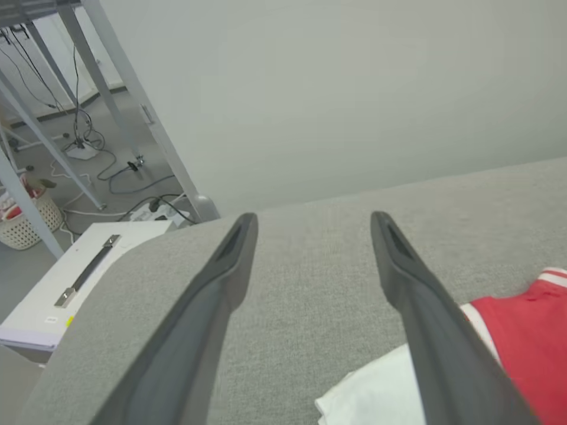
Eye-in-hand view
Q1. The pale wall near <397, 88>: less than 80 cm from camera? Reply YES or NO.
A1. YES

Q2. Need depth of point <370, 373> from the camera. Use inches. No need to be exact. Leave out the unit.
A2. 8

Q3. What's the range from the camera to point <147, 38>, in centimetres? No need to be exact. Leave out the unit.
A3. 44

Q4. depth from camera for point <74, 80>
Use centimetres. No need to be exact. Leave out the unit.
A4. 220

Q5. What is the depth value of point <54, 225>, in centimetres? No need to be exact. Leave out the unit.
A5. 114

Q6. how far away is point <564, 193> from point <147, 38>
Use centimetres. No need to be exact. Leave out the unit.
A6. 59

